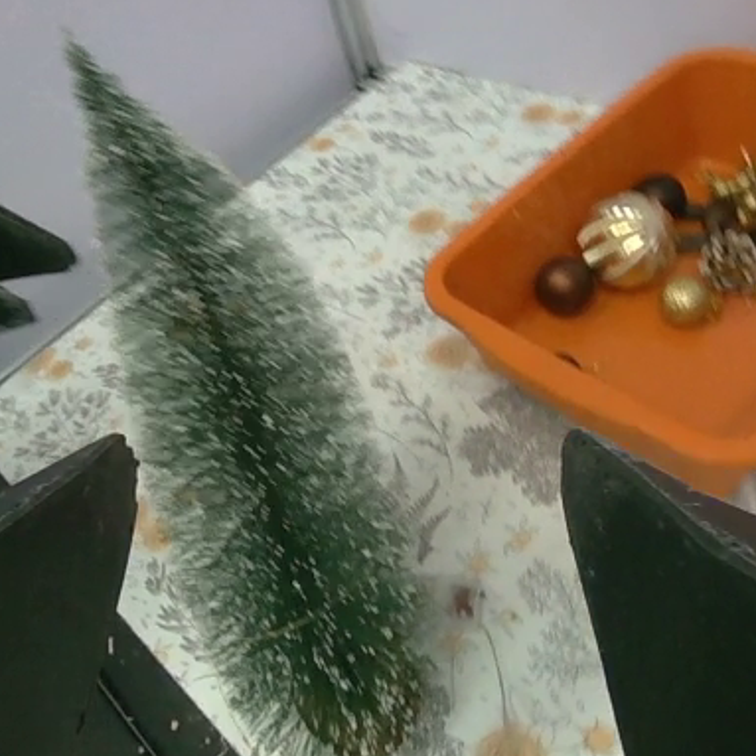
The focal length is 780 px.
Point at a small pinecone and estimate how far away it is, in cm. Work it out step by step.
Position in the image: (729, 257)
Endpoints: (731, 229), (731, 291)
Size in the image = 291 − 229 = 62 px
Actual size ≈ 5.1 cm
Depth = focal length × actual size / size in the image = 780 × 5.1 / 62 = 64.2 cm
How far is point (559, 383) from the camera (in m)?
0.484
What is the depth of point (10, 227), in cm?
36.0
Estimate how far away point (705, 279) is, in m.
0.620
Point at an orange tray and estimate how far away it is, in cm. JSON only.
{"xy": [711, 401], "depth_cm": 56.5}
